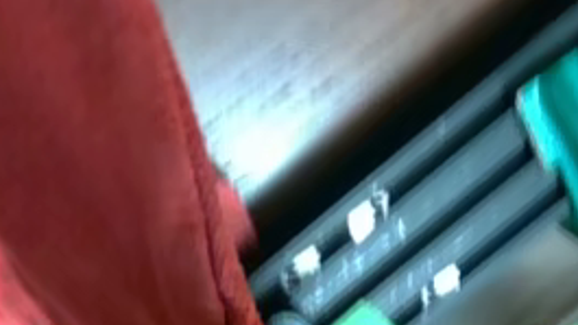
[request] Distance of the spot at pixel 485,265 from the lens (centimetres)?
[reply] 23.1 cm.
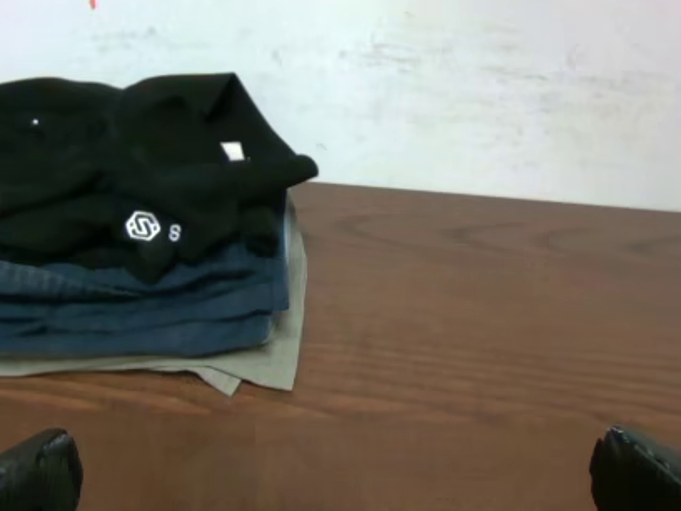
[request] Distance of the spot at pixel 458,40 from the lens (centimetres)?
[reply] 54.5 cm.
